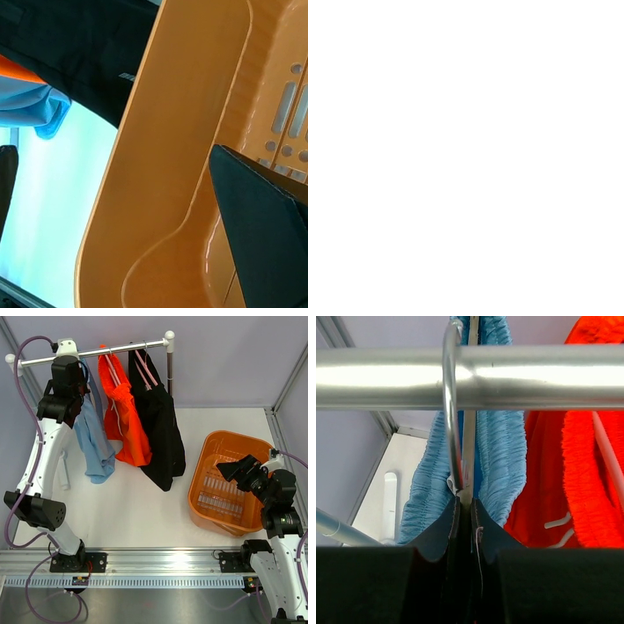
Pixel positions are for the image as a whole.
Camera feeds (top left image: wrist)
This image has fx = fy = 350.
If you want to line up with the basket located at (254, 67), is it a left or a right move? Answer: Right.
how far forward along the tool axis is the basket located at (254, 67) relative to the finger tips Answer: ~16.4 cm.
